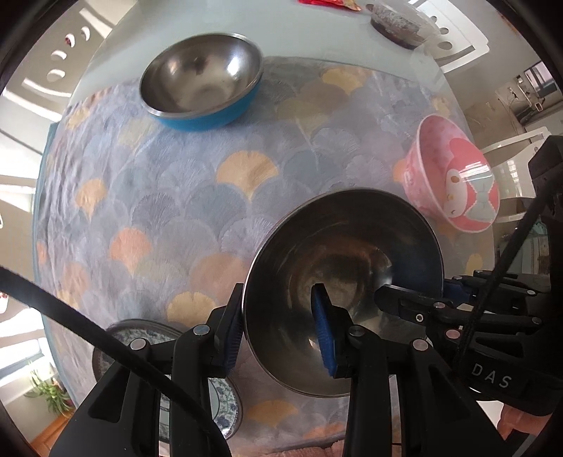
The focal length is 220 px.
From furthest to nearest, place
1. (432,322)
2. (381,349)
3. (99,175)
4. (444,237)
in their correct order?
(444,237) → (99,175) → (432,322) → (381,349)

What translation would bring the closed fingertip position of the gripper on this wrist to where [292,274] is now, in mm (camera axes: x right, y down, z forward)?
(10, -9, 7)

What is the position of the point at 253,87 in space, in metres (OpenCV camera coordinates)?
(-0.020, -0.121, 0.148)

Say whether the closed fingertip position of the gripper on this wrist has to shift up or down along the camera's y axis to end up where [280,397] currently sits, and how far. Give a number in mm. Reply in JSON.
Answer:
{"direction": "down", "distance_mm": 139}

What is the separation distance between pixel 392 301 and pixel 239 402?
0.551 feet

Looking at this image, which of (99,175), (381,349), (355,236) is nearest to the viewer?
(381,349)

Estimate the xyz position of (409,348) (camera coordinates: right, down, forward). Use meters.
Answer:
(0.052, 0.045, 0.065)

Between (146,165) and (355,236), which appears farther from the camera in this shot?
(146,165)

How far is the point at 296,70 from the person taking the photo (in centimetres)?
20.9

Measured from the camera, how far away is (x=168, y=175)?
7.35 inches

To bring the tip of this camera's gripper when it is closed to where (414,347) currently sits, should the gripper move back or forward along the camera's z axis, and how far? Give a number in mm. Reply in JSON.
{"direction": "back", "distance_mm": 67}

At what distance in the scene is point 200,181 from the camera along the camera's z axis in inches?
7.51

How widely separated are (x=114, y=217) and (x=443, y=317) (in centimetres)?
27.7

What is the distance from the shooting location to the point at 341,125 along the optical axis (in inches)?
8.36

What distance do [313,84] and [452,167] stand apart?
0.197 meters

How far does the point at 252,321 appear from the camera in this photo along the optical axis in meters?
0.114

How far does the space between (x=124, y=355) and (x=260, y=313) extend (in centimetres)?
8.8

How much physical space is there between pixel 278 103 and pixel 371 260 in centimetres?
18.4

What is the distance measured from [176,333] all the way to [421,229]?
0.211 meters

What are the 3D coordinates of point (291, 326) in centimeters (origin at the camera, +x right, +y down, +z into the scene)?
(0.9, 6.1, 13.3)

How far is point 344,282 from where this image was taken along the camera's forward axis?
0.487ft

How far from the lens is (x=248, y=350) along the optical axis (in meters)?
0.185

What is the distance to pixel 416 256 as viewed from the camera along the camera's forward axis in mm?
128

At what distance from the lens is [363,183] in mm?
211

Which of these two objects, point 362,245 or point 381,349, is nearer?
point 381,349

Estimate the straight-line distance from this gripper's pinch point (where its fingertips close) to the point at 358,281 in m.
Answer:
0.062

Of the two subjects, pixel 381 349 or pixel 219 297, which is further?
pixel 219 297
